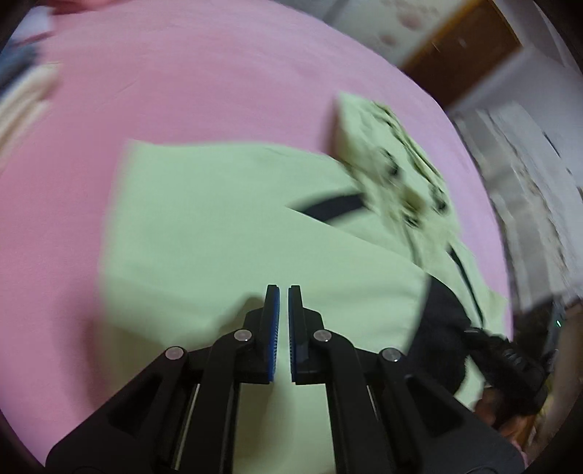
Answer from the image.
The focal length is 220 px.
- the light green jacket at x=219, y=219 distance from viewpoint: 14.3 centimeters
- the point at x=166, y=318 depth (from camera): 11.1 centimeters
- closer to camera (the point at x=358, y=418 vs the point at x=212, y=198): The point at x=358, y=418
